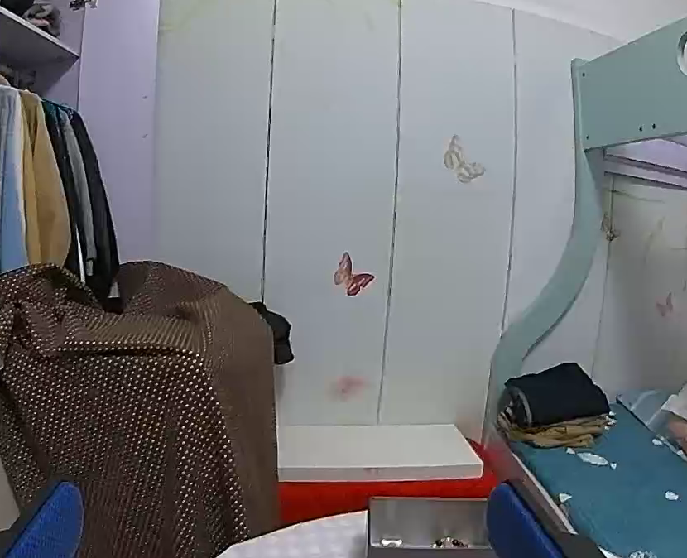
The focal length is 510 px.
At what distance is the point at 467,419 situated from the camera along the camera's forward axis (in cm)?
168.7

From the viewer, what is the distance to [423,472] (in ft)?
4.448

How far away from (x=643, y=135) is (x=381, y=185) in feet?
2.685

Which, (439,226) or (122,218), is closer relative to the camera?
(122,218)

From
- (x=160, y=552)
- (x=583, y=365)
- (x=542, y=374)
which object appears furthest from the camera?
(x=583, y=365)

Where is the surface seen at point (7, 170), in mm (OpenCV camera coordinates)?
(-723, -261, 925)

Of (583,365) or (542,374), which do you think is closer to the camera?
(542,374)

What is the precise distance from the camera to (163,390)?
80.4 centimetres

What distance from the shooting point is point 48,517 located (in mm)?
81

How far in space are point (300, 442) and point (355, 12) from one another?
1.374 meters

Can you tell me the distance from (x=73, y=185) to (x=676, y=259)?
2.056 m

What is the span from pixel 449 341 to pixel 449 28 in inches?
40.97

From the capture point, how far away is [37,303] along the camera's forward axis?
928 mm

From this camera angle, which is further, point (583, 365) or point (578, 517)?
point (583, 365)

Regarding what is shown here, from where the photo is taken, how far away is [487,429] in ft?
5.406

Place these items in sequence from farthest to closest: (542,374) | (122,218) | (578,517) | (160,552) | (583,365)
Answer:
(583,365), (542,374), (122,218), (578,517), (160,552)

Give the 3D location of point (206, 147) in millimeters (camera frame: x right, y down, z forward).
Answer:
(-413, -414, 1503)

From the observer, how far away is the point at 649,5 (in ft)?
5.143

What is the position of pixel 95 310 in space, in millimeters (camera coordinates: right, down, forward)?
(-615, 67, 1161)

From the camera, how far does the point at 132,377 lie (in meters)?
0.809

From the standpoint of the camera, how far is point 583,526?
992 millimetres

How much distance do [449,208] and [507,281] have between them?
312 millimetres

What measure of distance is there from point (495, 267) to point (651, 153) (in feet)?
2.504
